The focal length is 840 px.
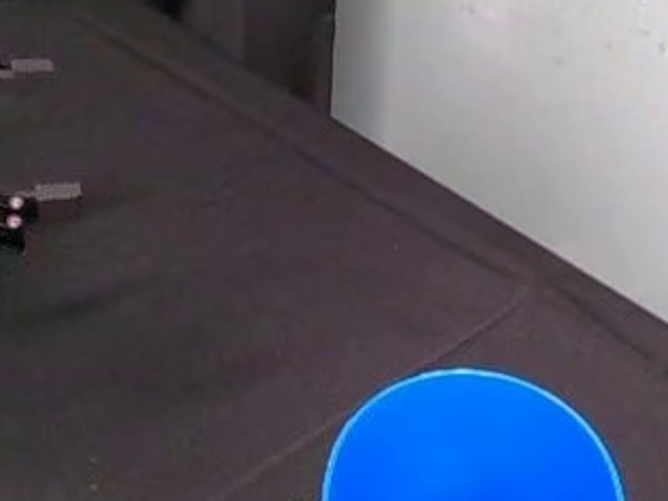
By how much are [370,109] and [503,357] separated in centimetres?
64.1

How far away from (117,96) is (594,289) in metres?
0.390

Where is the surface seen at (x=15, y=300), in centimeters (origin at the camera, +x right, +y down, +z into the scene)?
(-17.0, 2.7, 46.6)

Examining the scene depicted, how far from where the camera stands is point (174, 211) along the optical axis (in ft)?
1.778

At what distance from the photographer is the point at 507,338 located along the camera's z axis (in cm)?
45.5

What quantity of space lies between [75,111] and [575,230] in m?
0.487

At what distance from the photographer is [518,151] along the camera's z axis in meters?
0.864

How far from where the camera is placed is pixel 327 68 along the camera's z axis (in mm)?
876

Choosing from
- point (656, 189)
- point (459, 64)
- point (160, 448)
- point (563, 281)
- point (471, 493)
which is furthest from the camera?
point (459, 64)

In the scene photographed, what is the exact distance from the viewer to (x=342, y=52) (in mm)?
1042

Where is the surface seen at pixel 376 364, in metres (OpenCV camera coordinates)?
(0.023, 0.059, 0.436)

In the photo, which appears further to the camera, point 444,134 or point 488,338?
point 444,134

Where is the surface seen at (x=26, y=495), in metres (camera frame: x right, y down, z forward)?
(-0.130, 0.104, 0.365)

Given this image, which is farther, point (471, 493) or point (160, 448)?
point (160, 448)

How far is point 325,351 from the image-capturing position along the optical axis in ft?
1.452

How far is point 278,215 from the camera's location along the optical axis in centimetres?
54.3

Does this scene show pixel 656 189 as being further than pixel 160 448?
Yes

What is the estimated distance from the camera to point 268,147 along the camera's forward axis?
0.610 meters

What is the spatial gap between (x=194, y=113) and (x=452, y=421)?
1.663 feet

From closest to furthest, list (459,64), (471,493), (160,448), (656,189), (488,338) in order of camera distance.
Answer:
(471,493)
(160,448)
(488,338)
(656,189)
(459,64)

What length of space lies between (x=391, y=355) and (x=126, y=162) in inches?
9.86

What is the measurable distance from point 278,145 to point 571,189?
0.348 meters

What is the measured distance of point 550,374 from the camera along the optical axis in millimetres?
434
